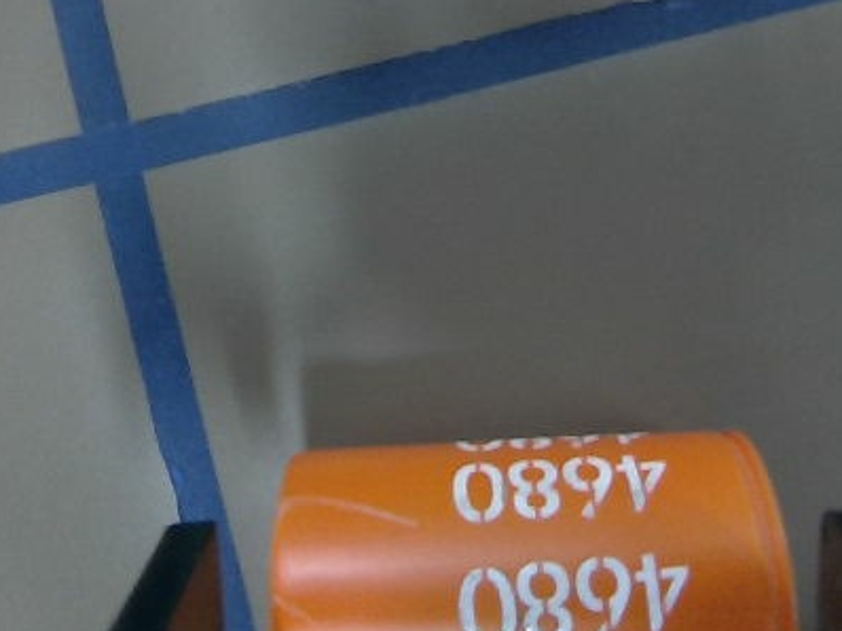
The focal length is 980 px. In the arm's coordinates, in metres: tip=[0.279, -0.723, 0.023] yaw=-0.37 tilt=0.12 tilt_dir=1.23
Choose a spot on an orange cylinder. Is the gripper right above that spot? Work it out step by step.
Orange cylinder: at (582, 564)
Spot straight below the gripper: (511, 540)
Offset right in the image ≈ 0.011 m
Offset up in the image ≈ 0.000 m
Image right, in the arm's axes = (cos(yaw), sin(yaw)) = (cos(-0.37), sin(-0.37)) = (0.932, -0.362)
Image up, in the arm's axes = (-sin(yaw), cos(yaw)) = (0.362, 0.932)
Move = offset right · image right + offset up · image up = 0.011 · (0.932, -0.362) + 0.000 · (0.362, 0.932) = (0.010, -0.004) m
Target = tip + move = (0.279, -0.723) + (0.010, -0.004) = (0.289, -0.727) m
Length of the move = √(0.010² + (-0.004)²) = 0.011 m
Lined up (within 0.02 m)? 0.011 < 0.02, so yes
